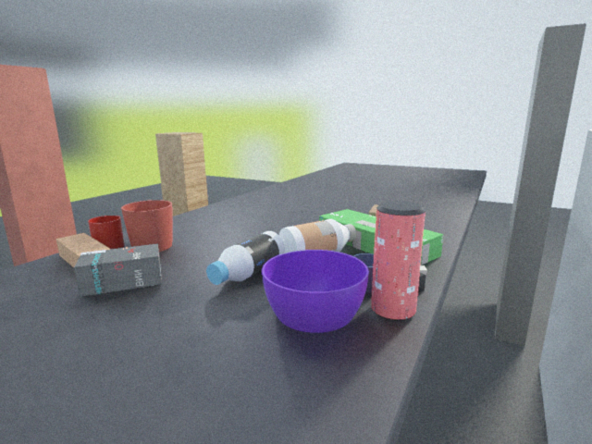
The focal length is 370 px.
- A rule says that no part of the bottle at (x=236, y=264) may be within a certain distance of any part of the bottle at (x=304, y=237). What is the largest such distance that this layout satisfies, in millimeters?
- ~6 millimeters
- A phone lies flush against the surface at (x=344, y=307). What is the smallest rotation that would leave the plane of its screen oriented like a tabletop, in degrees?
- ~78°
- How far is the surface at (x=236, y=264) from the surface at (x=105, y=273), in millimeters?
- ~176 millimeters
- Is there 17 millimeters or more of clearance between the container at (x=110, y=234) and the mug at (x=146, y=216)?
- no
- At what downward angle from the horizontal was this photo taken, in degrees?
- ~16°
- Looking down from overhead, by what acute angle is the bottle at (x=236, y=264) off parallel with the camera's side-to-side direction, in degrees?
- ~56°
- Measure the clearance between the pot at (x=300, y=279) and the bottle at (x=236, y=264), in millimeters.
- ~55 millimeters
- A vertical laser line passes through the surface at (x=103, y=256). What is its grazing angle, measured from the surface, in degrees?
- ~90°
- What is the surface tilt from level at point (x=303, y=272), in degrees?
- ~74°
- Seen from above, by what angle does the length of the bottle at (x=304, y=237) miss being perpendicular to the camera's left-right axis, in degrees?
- ~59°
